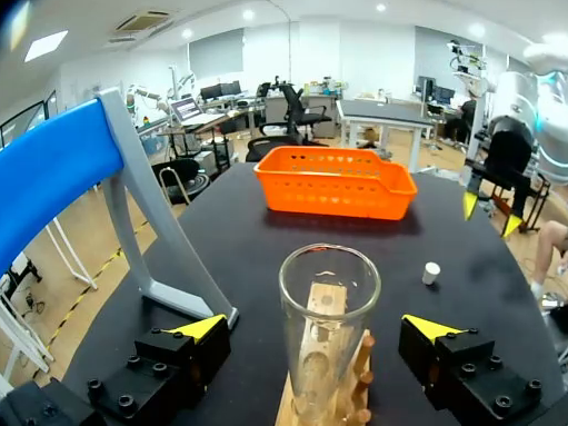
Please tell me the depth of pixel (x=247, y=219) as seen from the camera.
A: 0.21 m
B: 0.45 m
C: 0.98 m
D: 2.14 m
B
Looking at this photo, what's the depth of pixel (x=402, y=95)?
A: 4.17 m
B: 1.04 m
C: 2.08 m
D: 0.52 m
A
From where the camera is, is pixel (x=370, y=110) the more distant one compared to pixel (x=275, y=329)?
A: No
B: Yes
B
